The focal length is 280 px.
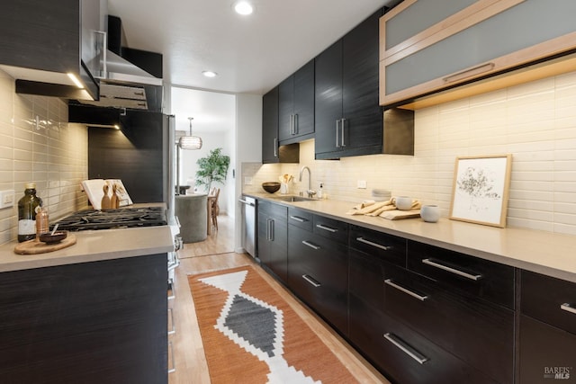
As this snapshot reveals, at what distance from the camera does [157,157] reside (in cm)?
297

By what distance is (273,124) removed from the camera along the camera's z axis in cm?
391

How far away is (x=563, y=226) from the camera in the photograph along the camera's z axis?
1367mm

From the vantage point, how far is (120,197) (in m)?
2.52

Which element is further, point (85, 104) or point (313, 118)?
point (313, 118)

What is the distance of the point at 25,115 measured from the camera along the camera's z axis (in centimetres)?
140

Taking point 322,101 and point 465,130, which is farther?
point 322,101

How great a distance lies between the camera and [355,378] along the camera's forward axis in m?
1.61

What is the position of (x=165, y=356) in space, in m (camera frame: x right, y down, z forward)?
(-0.54, 0.72, 1.21)

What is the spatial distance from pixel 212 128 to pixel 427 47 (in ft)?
22.3

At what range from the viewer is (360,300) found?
176 cm

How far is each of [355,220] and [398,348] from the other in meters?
0.73

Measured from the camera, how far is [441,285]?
125 cm

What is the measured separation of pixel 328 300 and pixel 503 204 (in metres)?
1.31

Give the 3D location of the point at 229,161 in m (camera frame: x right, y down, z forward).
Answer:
(-1.71, -0.89, 7.99)

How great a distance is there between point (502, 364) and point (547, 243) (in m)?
0.56

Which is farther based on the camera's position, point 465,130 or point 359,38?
point 359,38

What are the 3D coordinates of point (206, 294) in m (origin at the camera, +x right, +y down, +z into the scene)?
(-0.81, 1.02, 2.74)

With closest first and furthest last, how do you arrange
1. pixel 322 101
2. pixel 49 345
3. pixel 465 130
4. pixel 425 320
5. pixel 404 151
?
pixel 49 345 → pixel 425 320 → pixel 465 130 → pixel 404 151 → pixel 322 101

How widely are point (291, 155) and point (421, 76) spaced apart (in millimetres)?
2309

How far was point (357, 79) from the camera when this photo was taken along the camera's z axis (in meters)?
2.25

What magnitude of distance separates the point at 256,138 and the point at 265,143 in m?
0.21

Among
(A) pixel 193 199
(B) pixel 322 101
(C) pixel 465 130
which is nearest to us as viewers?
(C) pixel 465 130
